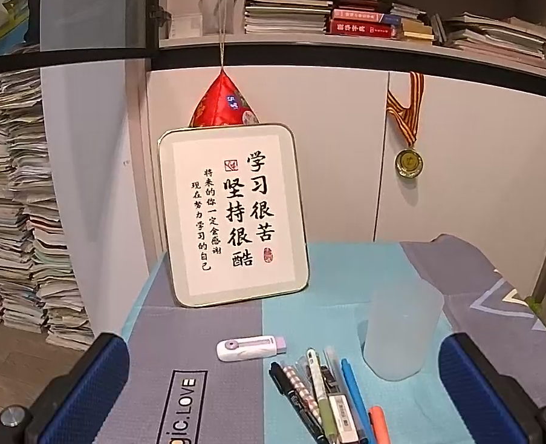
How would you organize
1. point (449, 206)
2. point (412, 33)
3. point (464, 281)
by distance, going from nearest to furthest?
point (464, 281) → point (412, 33) → point (449, 206)

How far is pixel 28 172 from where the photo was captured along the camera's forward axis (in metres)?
0.85

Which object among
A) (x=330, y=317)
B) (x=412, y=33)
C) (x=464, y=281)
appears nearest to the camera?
(x=330, y=317)

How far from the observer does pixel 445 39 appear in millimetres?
806

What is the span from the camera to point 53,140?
28.66 inches

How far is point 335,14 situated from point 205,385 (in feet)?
2.32

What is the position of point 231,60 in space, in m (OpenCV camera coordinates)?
(-0.088, -0.339, 0.724)

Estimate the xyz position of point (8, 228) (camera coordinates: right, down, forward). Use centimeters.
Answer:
(-82.6, 1.6, 94.4)

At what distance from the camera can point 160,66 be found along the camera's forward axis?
739 mm

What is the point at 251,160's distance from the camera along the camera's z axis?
50.4 cm

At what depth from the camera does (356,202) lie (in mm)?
818

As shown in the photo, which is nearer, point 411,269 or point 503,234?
point 411,269

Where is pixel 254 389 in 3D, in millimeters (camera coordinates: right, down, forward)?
(-21, 173, 356)

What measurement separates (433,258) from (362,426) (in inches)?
15.01

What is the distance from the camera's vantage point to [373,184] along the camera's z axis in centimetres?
79.8

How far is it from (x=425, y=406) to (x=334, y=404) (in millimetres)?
100

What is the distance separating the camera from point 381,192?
804 millimetres

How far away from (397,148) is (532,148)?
362 millimetres

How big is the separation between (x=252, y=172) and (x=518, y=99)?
660mm

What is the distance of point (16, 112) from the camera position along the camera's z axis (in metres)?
0.78

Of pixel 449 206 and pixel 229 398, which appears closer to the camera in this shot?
pixel 229 398

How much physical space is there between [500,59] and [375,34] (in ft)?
1.01

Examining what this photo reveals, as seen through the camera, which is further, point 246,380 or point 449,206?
point 449,206
